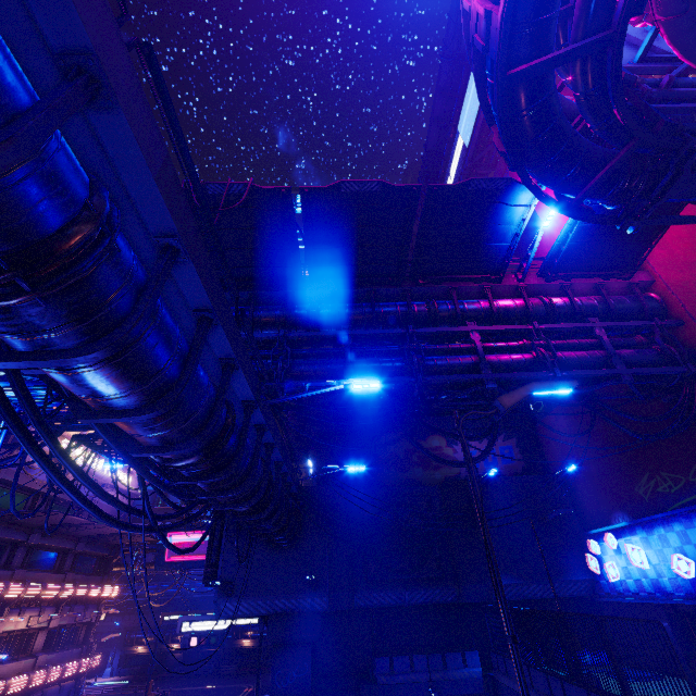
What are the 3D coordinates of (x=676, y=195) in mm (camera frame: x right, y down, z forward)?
(9040, -4199, 9562)

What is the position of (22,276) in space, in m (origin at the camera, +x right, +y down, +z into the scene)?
(-2.95, -0.65, 3.15)

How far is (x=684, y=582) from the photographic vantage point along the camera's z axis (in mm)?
13656

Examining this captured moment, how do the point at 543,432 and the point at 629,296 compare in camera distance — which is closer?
the point at 629,296

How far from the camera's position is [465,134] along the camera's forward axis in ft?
102

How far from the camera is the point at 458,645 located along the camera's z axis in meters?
18.8

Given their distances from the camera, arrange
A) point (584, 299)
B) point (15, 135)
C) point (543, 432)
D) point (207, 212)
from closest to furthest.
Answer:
1. point (15, 135)
2. point (207, 212)
3. point (584, 299)
4. point (543, 432)

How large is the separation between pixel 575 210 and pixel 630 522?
14.9 metres

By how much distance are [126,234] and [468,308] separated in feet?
41.7

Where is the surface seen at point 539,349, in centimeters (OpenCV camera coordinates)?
(742, 6, 1345)

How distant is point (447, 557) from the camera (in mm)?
20312

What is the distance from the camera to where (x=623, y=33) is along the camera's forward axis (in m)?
6.60

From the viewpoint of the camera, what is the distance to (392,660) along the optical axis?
17.0 metres

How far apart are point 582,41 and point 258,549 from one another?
23.2m

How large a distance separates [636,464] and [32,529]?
118 ft

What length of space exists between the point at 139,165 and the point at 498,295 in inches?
582

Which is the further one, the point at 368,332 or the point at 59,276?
the point at 368,332

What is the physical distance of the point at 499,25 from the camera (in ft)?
21.2

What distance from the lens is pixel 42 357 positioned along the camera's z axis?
376cm

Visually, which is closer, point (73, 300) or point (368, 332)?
point (73, 300)

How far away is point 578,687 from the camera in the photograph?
10539 mm

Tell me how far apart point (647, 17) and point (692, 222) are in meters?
6.32

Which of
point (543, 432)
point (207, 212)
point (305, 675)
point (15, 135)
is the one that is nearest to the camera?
point (15, 135)
